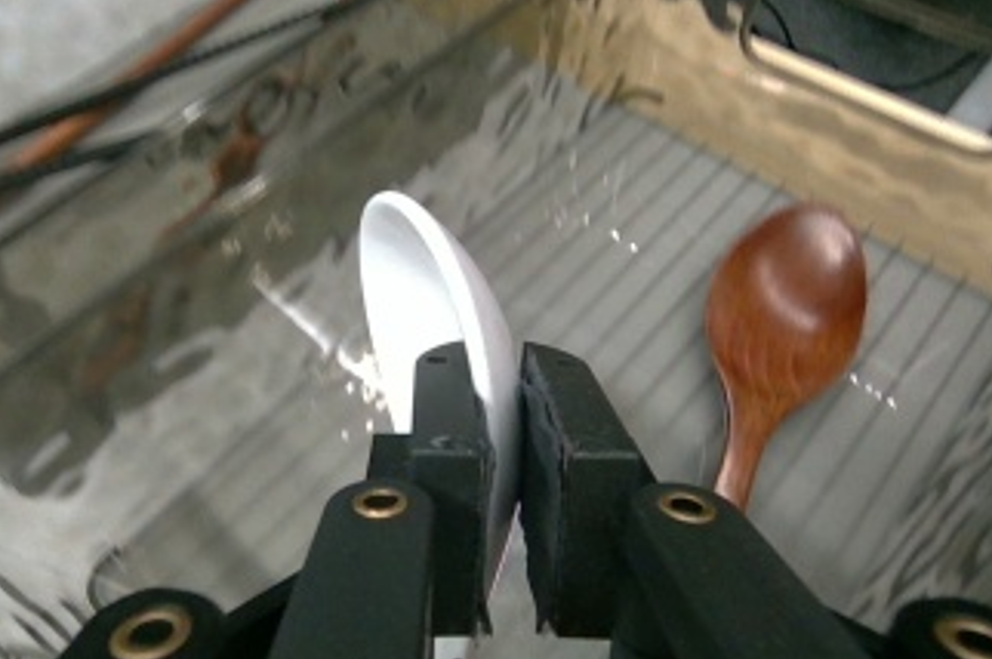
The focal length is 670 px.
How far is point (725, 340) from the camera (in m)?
0.187
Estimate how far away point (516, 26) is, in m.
0.179
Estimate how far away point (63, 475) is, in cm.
14.8
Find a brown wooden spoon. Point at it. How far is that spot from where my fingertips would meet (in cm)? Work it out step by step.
Where the fingertips would meet: pixel (480, 387), depth ≈ 11.2 cm
Brown wooden spoon: pixel (787, 327), depth ≈ 18.0 cm
Ahead = object depth − fingertip depth = 18.0 − 11.2 = 6.8 cm
Right of the fingertips ≈ 8.8 cm
Down from the fingertips ≈ -1.2 cm
Straight-line distance = √(ahead² + right² + down²) = √(6.8² + 8.8² + (-1.2)²) = 11.2 cm
